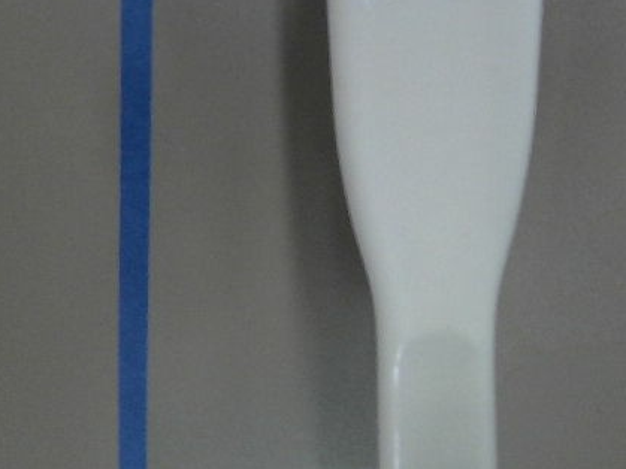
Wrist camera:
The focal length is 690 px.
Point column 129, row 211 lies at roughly 9.4 inches from the camera.
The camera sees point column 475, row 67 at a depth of 5.6 inches.
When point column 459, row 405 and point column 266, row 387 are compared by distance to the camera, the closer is point column 459, row 405.
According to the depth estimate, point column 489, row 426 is 6.0 inches from the camera.
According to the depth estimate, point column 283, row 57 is 8.8 inches from the camera.
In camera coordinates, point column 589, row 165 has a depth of 8.8 inches.
